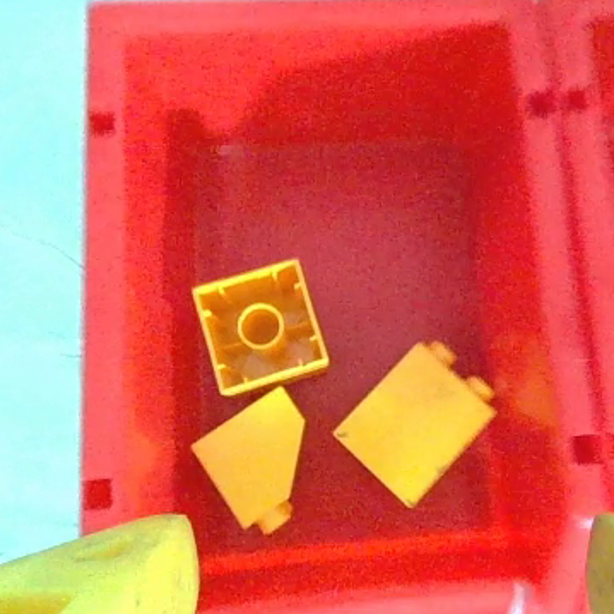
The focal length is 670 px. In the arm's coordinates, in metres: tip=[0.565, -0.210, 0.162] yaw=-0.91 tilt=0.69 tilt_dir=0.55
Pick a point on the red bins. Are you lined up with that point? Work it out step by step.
Red bins: at (361, 604)
Spot straight below the gripper: (352, 497)
Offset right in the picture ≈ 0.002 m
Offset up in the picture ≈ -0.025 m
Picture right, in the arm's axes = (cos(yaw), sin(yaw)) = (cos(-0.91), sin(-0.91)) = (0.614, -0.790)
Picture up, in the arm's axes = (-sin(yaw), cos(yaw)) = (0.790, 0.614)
Move = offset right × picture right + offset up × picture up = 0.002 × (0.614, -0.790) + (-0.025) × (0.790, 0.614) = (-0.019, -0.017) m
New position = tip + move = (0.565, -0.210) + (-0.019, -0.017) = (0.546, -0.227) m
Distance to move = √((-0.019)² + (-0.017)²) = 0.025 m
Lined up (within 0.02 m)? 0.025 ≥ 0.02, so no
